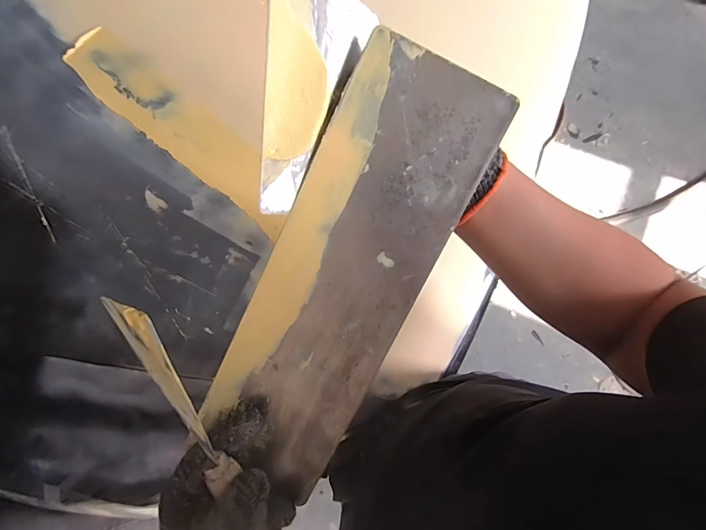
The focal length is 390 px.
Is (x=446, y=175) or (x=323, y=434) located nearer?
(x=446, y=175)

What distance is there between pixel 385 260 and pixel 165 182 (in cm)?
40.1

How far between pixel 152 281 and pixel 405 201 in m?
0.389

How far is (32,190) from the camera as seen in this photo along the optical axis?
521 millimetres

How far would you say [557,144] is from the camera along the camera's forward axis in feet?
5.279

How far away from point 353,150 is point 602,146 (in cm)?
176.3

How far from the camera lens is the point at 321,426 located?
276 mm

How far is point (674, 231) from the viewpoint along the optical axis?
1458 millimetres

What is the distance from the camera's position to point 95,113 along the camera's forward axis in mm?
550

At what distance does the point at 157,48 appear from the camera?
583 millimetres

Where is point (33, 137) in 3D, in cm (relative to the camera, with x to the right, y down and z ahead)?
(-44.6, -17.8, 53.9)

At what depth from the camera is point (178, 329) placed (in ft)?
1.601

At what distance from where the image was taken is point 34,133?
53.9 centimetres

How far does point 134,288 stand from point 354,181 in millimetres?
378

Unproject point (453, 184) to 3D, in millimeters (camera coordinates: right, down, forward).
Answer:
(63, -51, 242)

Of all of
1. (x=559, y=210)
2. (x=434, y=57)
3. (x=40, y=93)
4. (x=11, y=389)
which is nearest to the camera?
(x=434, y=57)

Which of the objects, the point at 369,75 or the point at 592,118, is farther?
the point at 592,118

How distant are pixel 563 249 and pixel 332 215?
182mm

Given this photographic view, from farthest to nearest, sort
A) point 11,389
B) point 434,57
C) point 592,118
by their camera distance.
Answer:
point 592,118 > point 11,389 > point 434,57

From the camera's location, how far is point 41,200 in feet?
1.699

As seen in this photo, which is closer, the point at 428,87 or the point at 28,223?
the point at 428,87

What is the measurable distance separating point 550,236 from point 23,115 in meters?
0.692

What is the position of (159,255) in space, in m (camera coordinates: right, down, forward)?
(-0.254, -0.012, 0.507)
